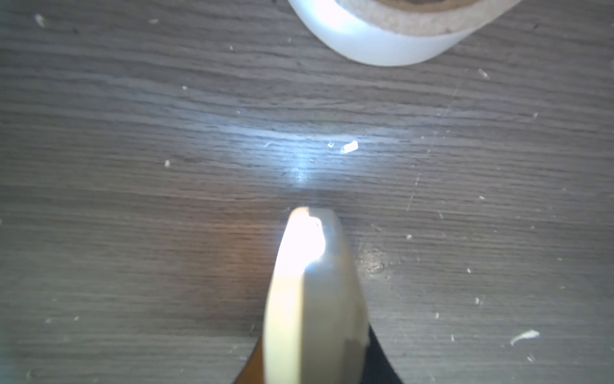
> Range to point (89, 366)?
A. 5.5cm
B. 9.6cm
B
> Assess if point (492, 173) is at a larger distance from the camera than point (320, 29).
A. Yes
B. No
A
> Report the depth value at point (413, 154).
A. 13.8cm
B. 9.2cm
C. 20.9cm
B
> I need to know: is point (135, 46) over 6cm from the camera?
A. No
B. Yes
B
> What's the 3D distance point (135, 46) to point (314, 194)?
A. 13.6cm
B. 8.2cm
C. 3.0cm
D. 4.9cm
B
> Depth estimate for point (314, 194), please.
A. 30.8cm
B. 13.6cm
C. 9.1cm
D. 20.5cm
C
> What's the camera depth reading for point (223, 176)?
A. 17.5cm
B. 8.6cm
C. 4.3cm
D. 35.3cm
B
